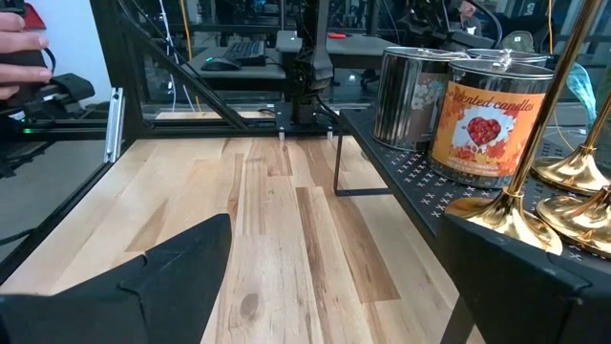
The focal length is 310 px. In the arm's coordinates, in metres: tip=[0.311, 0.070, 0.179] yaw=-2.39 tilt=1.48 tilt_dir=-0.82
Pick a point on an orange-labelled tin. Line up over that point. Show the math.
Orange-labelled tin: at (480, 129)
Where the gripper would land: below the image
Error right in the image ≈ 0.117 m
Error up in the image ≈ 0.134 m
Image right, in the arm's axes = (cos(yaw), sin(yaw)) = (cos(-2.39), sin(-2.39)) = (-0.731, -0.683)
Image up, in the arm's axes = (-sin(yaw), cos(yaw)) = (0.683, -0.731)
Move = error right · image right + error up · image up = 0.117 · (-0.731, -0.683) + 0.134 · (0.683, -0.731) = (0.006, -0.178) m
Target = tip + move = (0.311, 0.070) + (0.006, -0.178) = (0.317, -0.108) m
Distance to move = √(0.006² + (-0.178)²) = 0.178 m
Lined up before the move (within 0.02 m)? 0.178 ≥ 0.02, so no
